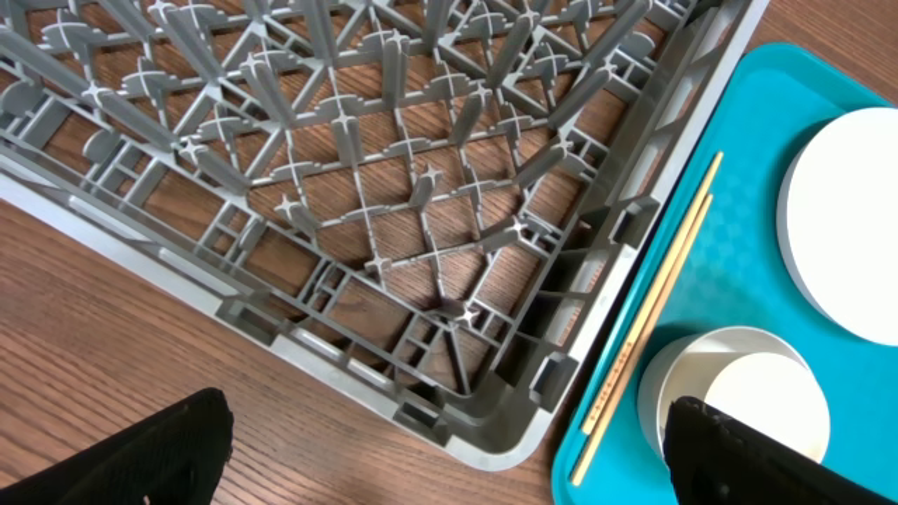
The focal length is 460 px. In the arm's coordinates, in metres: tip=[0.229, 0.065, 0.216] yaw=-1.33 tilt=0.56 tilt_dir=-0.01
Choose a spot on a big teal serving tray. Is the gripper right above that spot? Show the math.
Big teal serving tray: pixel (790, 93)
Going straight down, the gripper lands at: (399, 330)
Gap right in the picture ≈ 0.316 m
Gap up in the picture ≈ 0.192 m
Picture right, in the arm's axes = (cos(yaw), sin(yaw)) = (cos(-1.33), sin(-1.33)) = (0.238, -0.971)
Picture up, in the arm's axes = (-sin(yaw), cos(yaw)) = (0.971, 0.238)
Move = gap right × picture right + gap up × picture up = 0.316 × (0.238, -0.971) + 0.192 × (0.971, 0.238) = (0.262, -0.261) m
New position = tip + move = (0.229, 0.065) + (0.262, -0.261) = (0.491, -0.196) m
Length of the move = √(0.262² + (-0.261)²) = 0.370 m
Lined up (within 0.02 m)? 0.370 ≥ 0.02, so no
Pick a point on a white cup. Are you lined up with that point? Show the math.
White cup: pixel (734, 366)
Going straight down, the gripper lands at: (399, 330)
Gap right in the picture ≈ 0.182 m
Gap up in the picture ≈ -0.014 m
Picture right, in the arm's axes = (cos(yaw), sin(yaw)) = (cos(-1.33), sin(-1.33)) = (0.238, -0.971)
Picture up, in the arm's axes = (-sin(yaw), cos(yaw)) = (0.971, 0.238)
Move = gap right × picture right + gap up × picture up = 0.182 × (0.238, -0.971) + (-0.014) × (0.971, 0.238) = (0.030, -0.180) m
New position = tip + move = (0.229, 0.065) + (0.030, -0.180) = (0.259, -0.115) m
Length of the move = √(0.030² + (-0.180)²) = 0.182 m
Lined up (within 0.02 m)? 0.182 ≥ 0.02, so no
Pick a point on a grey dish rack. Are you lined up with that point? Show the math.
Grey dish rack: pixel (481, 415)
Going straight down, the gripper lands at: (399, 330)
Gap right in the picture ≈ 0.047 m
Gap up in the picture ≈ -0.045 m
Picture right, in the arm's axes = (cos(yaw), sin(yaw)) = (cos(-1.33), sin(-1.33)) = (0.238, -0.971)
Picture up, in the arm's axes = (-sin(yaw), cos(yaw)) = (0.971, 0.238)
Move = gap right × picture right + gap up × picture up = 0.047 × (0.238, -0.971) + (-0.045) × (0.971, 0.238) = (-0.033, -0.056) m
New position = tip + move = (0.229, 0.065) + (-0.033, -0.056) = (0.196, 0.009) m
Length of the move = √((-0.033)² + (-0.056)²) = 0.065 m
Lined up (within 0.02 m)? 0.065 ≥ 0.02, so no
